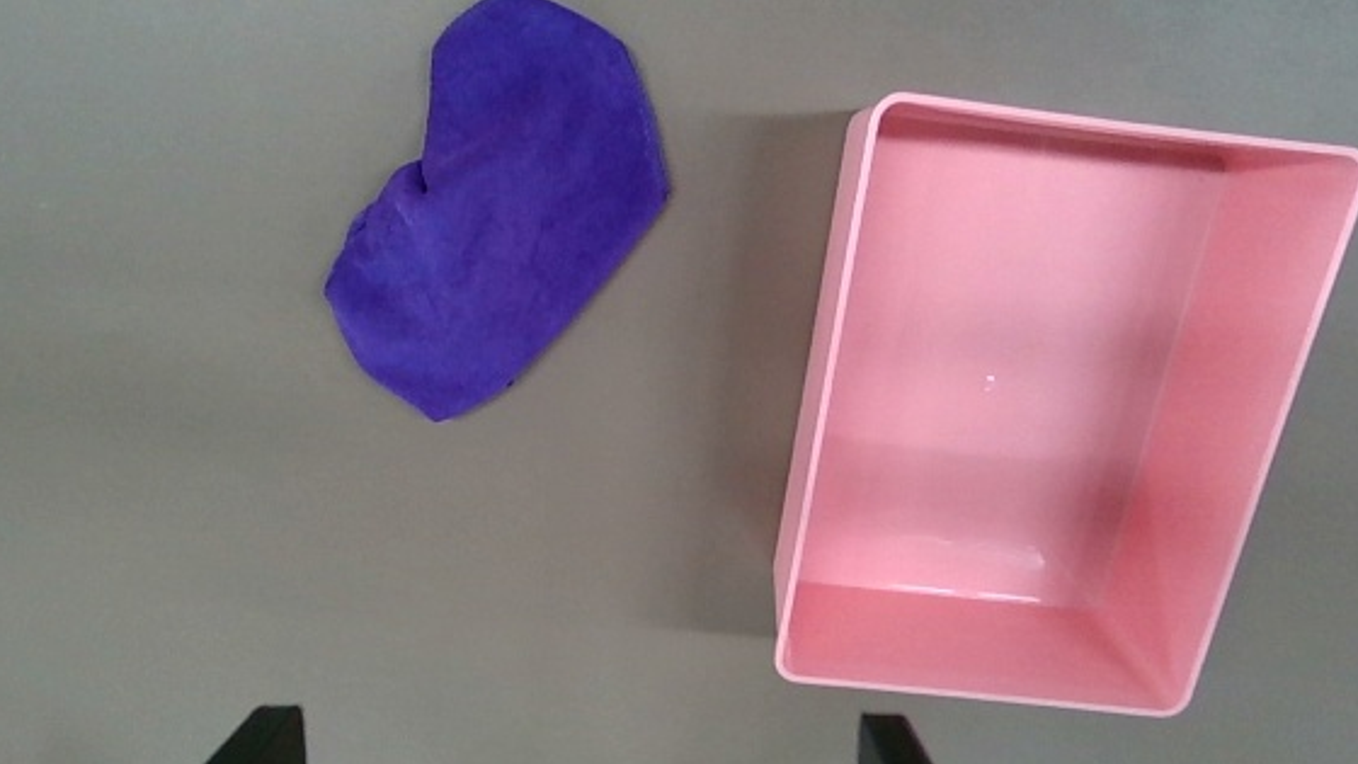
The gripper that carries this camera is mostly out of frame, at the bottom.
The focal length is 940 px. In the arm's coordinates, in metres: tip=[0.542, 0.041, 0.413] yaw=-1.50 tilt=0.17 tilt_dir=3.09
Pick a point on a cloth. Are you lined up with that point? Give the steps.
Cloth: pixel (503, 204)
Spot straight below the gripper: (642, 292)
Offset right in the image ≈ -0.078 m
Offset up in the image ≈ 0.054 m
Image right, in the arm's axes = (cos(yaw), sin(yaw)) = (cos(-1.50), sin(-1.50)) = (0.071, -0.997)
Image up, in the arm's axes = (-sin(yaw), cos(yaw)) = (0.997, 0.071)
Move = offset right × image right + offset up × image up = -0.078 × (0.071, -0.997) + 0.054 × (0.997, 0.071) = (0.048, 0.082) m
Target = tip + move = (0.542, 0.041) + (0.048, 0.082) = (0.590, 0.123) m
Distance to move = √(0.048² + 0.082²) = 0.095 m
Lined up (within 0.02 m)? 0.095 ≥ 0.02, so no
